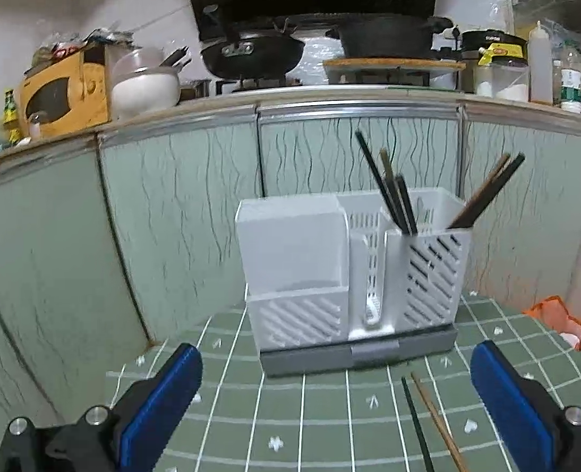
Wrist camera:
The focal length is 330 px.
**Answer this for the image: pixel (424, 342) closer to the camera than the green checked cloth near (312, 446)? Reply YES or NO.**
NO

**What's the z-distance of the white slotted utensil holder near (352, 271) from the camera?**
31.8 centimetres

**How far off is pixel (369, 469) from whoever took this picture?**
22.8 centimetres

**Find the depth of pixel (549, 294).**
72.7 centimetres

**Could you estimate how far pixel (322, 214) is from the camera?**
31.1 centimetres

